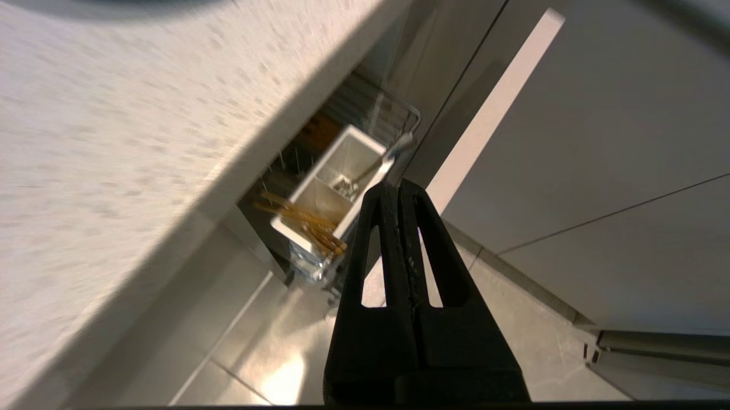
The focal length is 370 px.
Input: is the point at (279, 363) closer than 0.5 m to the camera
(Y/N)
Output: N
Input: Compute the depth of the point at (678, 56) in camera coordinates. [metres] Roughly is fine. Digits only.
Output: 0.36
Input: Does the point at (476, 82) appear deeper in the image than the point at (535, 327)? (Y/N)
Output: N
